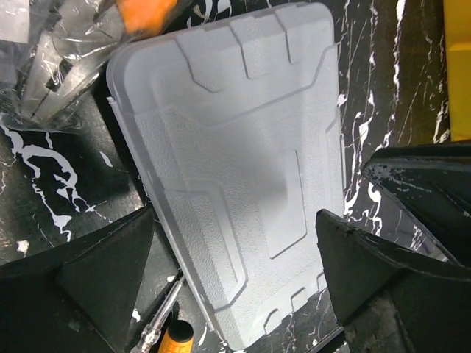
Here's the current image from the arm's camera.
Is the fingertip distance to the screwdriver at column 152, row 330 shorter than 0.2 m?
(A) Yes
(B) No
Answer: A
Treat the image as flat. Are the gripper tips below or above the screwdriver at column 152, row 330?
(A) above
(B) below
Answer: A
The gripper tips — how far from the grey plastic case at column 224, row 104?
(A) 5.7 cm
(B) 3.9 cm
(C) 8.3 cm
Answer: A
